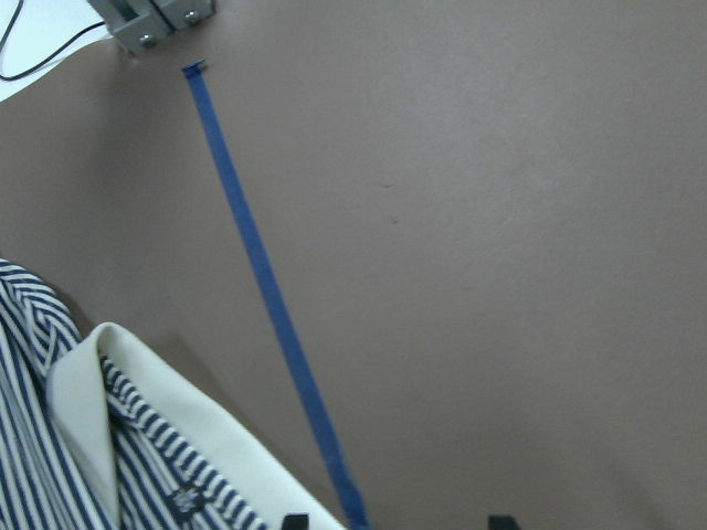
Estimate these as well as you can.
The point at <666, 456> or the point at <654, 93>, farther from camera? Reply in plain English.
Comparing how far the point at <666, 456> and the point at <654, 93> are from the camera, the farther is the point at <654, 93>.
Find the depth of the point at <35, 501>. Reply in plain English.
The point at <35, 501> has a depth from the camera of 9.8 inches.
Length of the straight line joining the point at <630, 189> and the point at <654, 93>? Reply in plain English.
The direct distance between the point at <630, 189> and the point at <654, 93> works out to 2.2 inches.
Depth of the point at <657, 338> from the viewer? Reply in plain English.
Measured from the camera, the point at <657, 338> is 8.5 inches away.
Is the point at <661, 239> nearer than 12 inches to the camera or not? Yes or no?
Yes.
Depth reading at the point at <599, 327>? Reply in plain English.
The estimated depth of the point at <599, 327> from the camera is 8.8 inches.
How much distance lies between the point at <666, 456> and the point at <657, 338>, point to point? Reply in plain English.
The direct distance between the point at <666, 456> and the point at <657, 338> works out to 1.9 inches.
